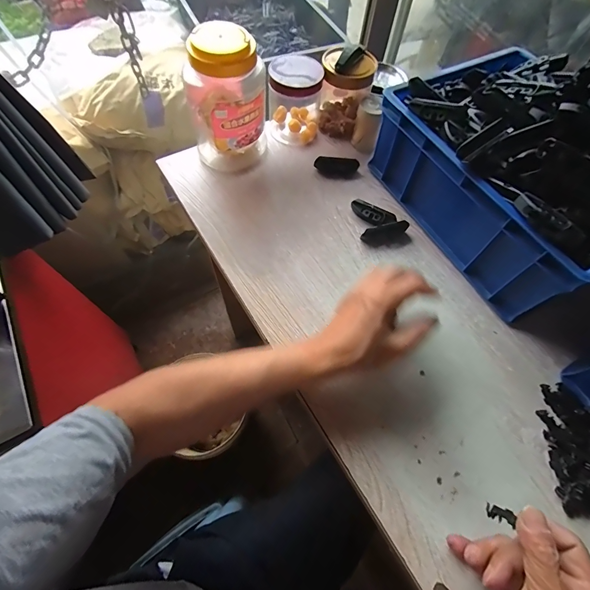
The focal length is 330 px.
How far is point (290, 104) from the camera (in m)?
0.501
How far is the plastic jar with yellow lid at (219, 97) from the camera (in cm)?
47.9
